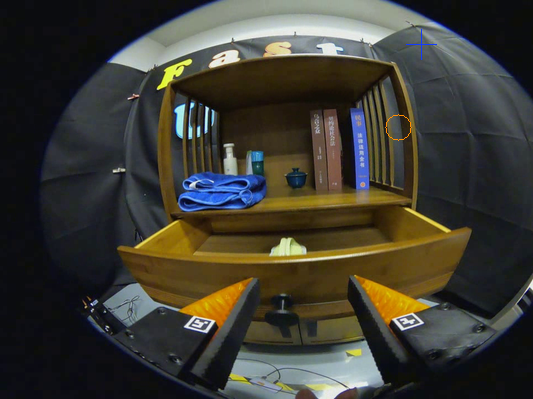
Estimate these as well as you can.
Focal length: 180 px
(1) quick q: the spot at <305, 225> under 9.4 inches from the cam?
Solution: No
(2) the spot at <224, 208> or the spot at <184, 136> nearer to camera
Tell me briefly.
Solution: That would be the spot at <224, 208>.
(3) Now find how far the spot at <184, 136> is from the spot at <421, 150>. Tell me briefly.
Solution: ~40.6 inches
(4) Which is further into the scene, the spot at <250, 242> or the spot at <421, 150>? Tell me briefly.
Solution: It would be the spot at <421, 150>.
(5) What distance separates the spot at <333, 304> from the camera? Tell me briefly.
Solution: Approximately 6.6 inches.
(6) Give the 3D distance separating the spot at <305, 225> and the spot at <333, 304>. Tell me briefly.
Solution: Straight line: 12.4 inches.
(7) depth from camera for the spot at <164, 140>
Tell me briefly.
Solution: It's roughly 13.7 inches from the lens.
